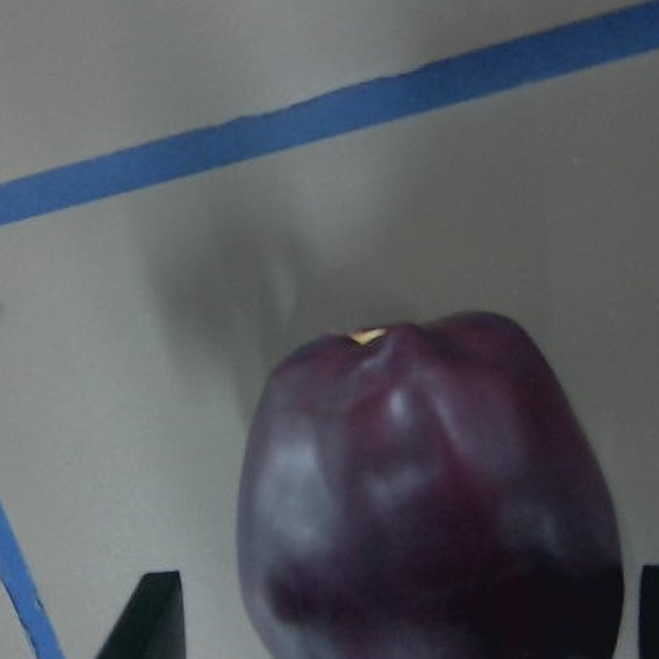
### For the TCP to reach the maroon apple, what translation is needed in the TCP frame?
Right by 0.002 meters, then up by 0.021 meters, then back by 0.028 meters.

